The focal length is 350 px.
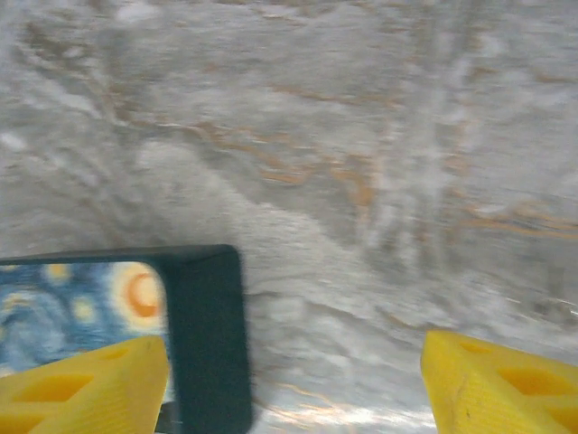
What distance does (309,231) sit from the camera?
0.208m

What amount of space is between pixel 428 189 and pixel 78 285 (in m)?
0.182

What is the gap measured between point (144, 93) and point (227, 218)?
109 mm

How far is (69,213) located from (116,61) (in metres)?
0.121

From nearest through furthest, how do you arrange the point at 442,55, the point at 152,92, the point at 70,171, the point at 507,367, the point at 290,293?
the point at 507,367 < the point at 442,55 < the point at 290,293 < the point at 152,92 < the point at 70,171

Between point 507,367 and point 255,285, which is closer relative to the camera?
point 507,367

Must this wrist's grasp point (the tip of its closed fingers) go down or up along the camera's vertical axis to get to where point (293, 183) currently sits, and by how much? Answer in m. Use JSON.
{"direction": "up", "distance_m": 0.055}

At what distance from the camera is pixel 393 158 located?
0.623ft

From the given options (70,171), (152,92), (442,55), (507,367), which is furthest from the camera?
(70,171)

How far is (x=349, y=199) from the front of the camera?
19.9cm

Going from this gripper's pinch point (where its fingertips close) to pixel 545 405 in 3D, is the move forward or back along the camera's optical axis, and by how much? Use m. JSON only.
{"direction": "back", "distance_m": 0.035}

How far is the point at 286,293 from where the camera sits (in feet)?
0.702

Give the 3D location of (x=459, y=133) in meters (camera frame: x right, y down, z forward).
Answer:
(0.086, -0.043, 0.178)

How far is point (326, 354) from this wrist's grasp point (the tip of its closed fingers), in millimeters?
124

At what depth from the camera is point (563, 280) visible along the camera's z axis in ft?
0.542

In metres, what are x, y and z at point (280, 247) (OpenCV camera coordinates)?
(-0.006, 0.018, 0.214)

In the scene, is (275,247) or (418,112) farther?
(275,247)

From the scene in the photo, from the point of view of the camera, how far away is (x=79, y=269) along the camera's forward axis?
0.554ft

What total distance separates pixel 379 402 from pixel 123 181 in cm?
22.3

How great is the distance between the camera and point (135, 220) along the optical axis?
0.252m

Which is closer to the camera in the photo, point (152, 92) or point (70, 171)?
point (152, 92)

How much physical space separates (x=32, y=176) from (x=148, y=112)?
12.8 cm

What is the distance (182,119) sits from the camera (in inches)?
9.27

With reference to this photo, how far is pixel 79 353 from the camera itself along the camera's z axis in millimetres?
171

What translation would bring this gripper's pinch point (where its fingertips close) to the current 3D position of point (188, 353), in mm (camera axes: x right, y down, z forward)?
(-48, 28, 69)

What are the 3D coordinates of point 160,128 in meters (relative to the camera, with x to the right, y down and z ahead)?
(-0.090, -0.061, 0.242)

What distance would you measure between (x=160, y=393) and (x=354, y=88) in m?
0.172
